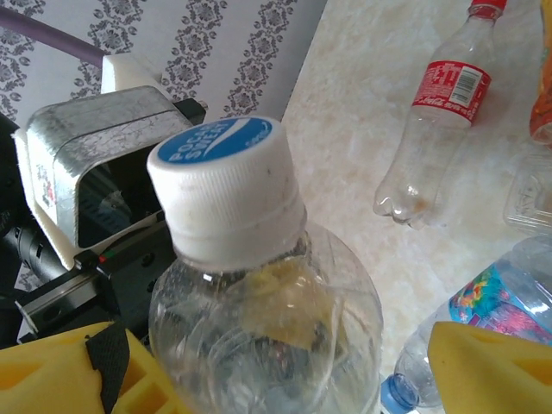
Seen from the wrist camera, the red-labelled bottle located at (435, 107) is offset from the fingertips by 15.4 centimeters right.
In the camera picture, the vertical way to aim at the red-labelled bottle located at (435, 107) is up.
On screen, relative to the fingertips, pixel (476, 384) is lower.
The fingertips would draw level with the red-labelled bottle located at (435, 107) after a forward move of 26.6 centimeters.
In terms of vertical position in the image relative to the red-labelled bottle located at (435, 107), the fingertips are further down.
